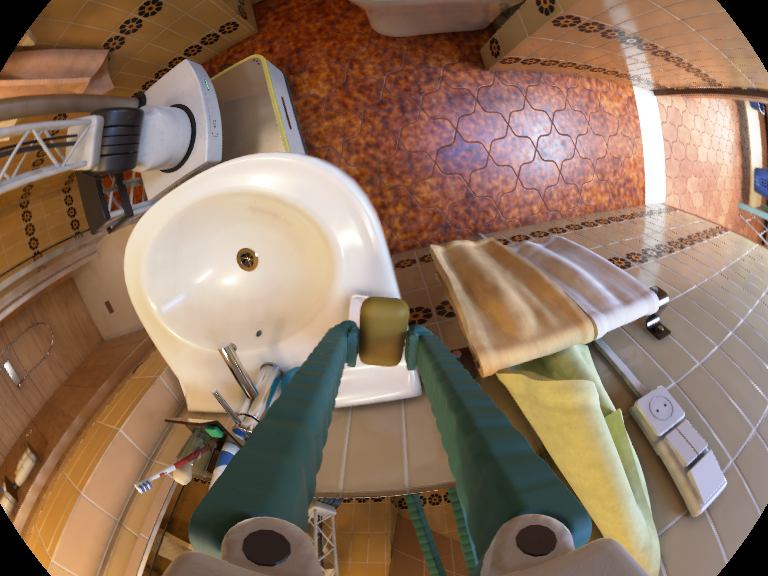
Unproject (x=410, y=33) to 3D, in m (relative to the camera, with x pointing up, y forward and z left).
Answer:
(1.046, 0.730, -0.109)

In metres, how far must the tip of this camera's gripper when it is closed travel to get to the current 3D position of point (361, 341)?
0.02

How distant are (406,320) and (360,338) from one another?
0.06 meters

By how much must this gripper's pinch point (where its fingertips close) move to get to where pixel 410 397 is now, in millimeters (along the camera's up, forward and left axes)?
(-136, 159, -51)

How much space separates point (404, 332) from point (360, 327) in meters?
0.05

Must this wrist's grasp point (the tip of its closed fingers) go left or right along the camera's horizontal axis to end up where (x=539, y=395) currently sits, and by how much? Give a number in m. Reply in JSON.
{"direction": "right", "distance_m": 0.200}

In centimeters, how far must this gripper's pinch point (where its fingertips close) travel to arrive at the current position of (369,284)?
12.8

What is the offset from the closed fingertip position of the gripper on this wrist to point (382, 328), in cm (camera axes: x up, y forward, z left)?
(2.1, -1.6, -0.1)

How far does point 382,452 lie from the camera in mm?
362

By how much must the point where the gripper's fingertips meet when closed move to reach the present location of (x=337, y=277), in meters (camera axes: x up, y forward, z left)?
(0.080, 0.103, 0.068)

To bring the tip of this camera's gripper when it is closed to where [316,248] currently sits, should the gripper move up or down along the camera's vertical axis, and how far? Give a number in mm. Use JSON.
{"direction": "up", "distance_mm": 130}

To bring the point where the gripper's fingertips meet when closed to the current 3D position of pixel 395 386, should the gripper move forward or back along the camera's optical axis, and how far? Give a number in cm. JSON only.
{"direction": "forward", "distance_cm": 15.7}

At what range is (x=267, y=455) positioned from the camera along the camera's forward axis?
0.209 ft

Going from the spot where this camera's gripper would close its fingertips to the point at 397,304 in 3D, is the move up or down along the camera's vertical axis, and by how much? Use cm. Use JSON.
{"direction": "up", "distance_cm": 4.7}

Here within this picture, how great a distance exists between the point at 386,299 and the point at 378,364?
8.2 cm

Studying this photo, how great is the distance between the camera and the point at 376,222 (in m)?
0.36

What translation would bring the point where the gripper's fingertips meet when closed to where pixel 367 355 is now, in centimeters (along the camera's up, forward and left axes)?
(-1.4, 0.2, 1.7)

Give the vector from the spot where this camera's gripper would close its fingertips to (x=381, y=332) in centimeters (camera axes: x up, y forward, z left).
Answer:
(1.6, -1.4, 0.0)

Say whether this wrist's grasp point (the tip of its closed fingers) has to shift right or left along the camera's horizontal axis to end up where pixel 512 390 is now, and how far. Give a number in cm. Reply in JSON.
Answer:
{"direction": "right", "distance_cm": 19.7}

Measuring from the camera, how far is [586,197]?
1.04 metres
